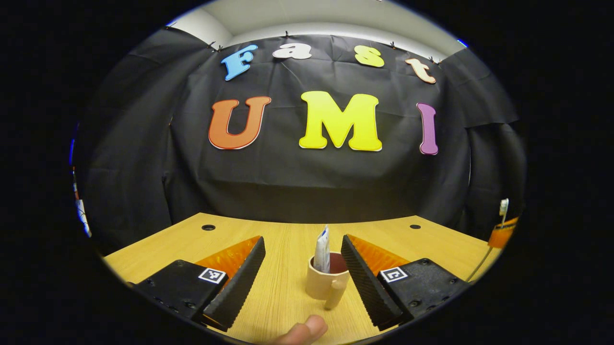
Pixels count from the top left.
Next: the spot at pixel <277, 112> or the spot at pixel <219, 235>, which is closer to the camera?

The spot at pixel <219, 235>.

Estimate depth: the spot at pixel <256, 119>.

591 mm.

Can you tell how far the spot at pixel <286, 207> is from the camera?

592 mm.

